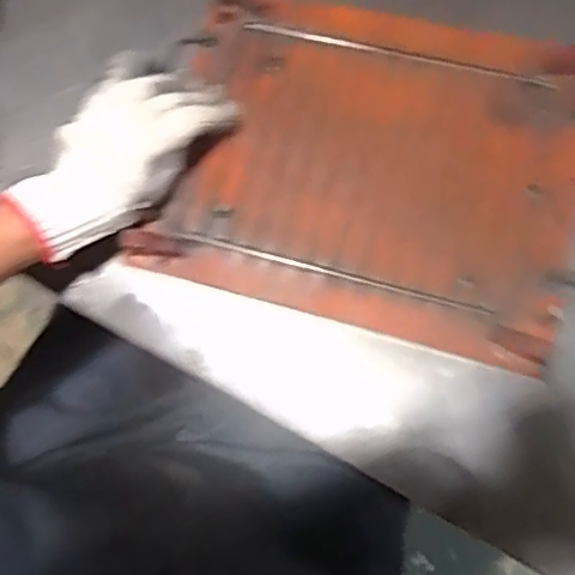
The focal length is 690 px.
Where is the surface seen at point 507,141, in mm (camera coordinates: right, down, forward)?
(159, -106, 494)

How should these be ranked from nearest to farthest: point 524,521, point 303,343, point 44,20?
1. point 524,521
2. point 303,343
3. point 44,20

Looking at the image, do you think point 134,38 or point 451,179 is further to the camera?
point 134,38

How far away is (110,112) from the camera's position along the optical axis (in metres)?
0.475

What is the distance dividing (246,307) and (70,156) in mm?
169

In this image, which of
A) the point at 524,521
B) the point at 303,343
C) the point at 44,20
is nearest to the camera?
the point at 524,521

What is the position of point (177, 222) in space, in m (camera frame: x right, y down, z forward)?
(-0.081, -0.049, 0.507)

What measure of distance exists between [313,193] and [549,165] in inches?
6.67

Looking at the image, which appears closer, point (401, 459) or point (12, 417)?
point (401, 459)

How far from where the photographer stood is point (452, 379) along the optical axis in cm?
48.4

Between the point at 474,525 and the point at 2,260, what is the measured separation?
1.153ft

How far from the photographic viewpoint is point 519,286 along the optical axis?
46.9 centimetres

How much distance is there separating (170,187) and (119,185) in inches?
1.92

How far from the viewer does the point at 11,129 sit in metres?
0.542

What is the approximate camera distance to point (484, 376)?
0.475 meters

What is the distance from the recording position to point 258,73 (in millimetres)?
516

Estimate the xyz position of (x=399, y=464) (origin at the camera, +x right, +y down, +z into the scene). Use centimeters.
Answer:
(7.7, 12.0, 49.0)

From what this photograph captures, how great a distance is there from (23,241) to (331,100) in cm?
24.0

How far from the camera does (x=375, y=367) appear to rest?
504 millimetres

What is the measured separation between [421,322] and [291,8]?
0.268 metres

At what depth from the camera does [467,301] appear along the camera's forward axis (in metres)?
0.472

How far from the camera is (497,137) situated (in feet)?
1.622
